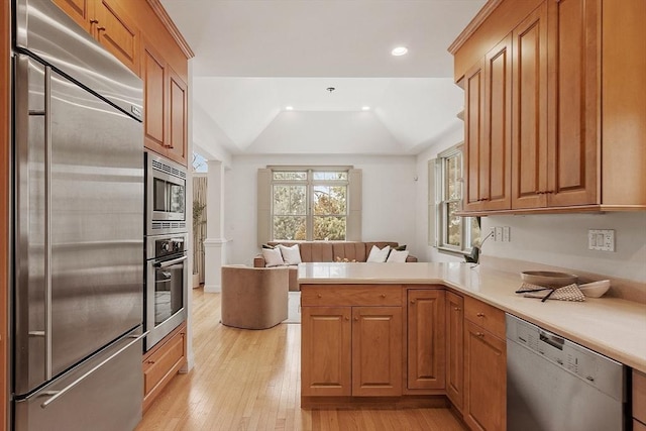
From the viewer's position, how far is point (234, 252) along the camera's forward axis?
24.1ft

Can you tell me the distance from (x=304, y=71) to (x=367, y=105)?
10.6ft

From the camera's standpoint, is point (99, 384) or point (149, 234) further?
point (149, 234)

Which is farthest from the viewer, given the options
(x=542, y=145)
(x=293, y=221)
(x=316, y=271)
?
(x=293, y=221)

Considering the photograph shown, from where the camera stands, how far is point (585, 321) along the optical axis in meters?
1.39

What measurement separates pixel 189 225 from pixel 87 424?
1.79m

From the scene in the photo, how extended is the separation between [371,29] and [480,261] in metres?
1.98

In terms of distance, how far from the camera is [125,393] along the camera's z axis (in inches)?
65.4

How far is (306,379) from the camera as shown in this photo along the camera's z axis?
2381mm

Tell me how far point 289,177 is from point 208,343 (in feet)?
14.2

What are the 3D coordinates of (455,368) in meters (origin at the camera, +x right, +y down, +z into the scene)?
(0.80, 0.93, 2.21)

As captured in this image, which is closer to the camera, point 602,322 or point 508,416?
point 602,322

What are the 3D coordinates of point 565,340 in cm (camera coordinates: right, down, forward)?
(87, 45, 131)

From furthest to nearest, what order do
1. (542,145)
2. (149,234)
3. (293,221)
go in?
(293,221)
(149,234)
(542,145)

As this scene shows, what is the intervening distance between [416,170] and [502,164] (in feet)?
17.4

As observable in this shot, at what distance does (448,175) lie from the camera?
5.93m

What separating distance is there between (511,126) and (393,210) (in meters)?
5.38

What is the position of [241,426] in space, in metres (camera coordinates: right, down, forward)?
(-0.49, 1.28, 2.23)

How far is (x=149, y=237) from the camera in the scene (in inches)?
85.3

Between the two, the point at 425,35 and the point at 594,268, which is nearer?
the point at 594,268

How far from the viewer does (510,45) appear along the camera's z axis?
205cm

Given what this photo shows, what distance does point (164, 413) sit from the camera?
2377mm

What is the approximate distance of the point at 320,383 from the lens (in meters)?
2.38
